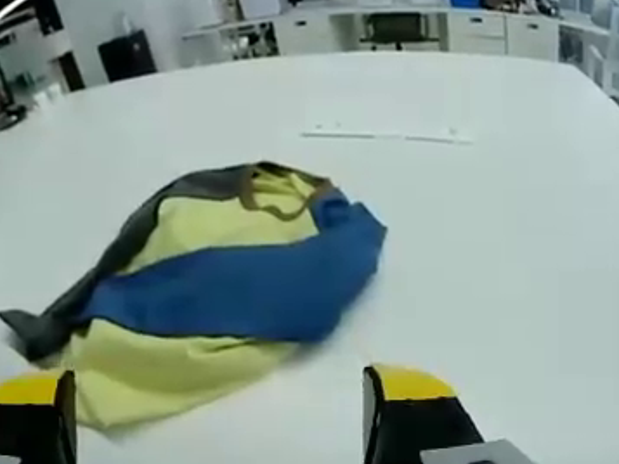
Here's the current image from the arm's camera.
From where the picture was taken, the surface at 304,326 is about 11.0 inches away.
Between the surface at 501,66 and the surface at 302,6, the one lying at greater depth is the surface at 302,6.
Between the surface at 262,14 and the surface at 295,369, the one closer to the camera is the surface at 295,369.
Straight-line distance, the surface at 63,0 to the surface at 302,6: 86.0 inches.
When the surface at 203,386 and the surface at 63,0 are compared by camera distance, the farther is the surface at 63,0.
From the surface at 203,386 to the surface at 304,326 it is 3.6 inches.
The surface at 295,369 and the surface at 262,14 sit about 100.5 inches from each other.
